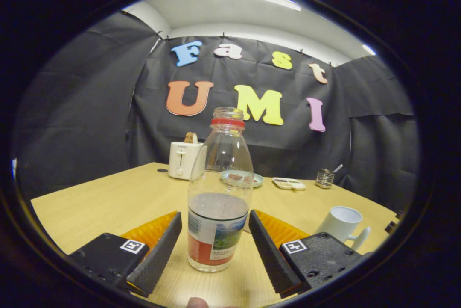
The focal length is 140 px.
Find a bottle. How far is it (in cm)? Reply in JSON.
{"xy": [219, 192], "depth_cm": 11.3}
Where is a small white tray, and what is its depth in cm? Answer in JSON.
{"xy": [289, 183], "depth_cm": 57.3}
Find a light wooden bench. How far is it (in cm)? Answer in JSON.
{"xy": [108, 205], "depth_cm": 24.4}
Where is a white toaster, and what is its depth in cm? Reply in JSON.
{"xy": [183, 158], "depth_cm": 54.1}
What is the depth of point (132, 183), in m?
0.42
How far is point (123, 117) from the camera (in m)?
0.76
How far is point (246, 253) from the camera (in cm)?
16.5
